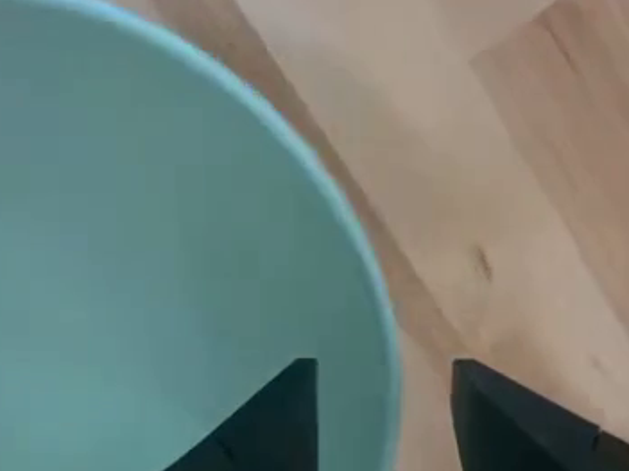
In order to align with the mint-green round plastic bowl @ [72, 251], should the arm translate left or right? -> left
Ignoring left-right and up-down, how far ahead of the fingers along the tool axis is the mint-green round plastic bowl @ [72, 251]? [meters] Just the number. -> 0.059
